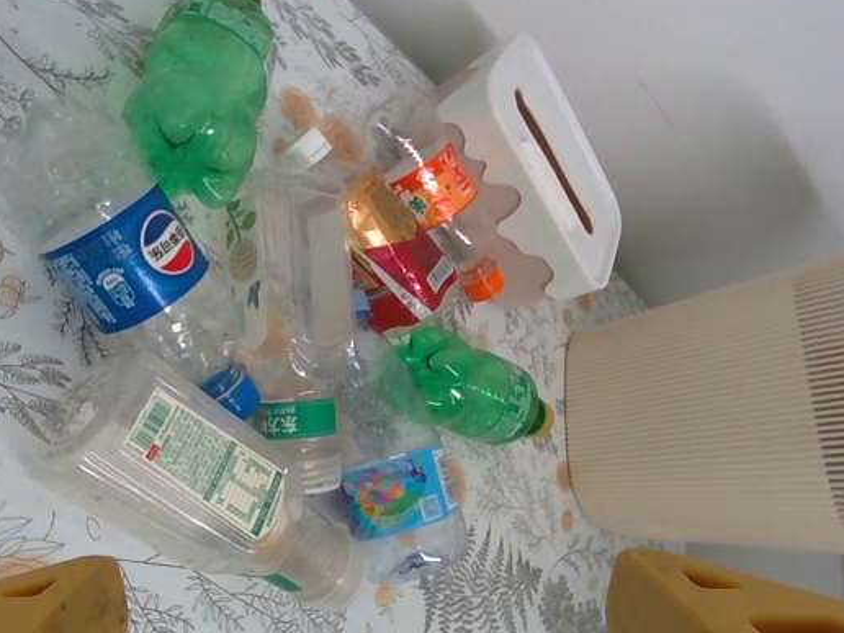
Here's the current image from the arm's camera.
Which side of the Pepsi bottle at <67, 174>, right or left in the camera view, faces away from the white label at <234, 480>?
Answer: left
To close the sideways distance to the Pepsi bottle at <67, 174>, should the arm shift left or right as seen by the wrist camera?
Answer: left
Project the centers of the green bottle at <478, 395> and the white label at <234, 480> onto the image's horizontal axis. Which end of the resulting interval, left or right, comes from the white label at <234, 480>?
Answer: left
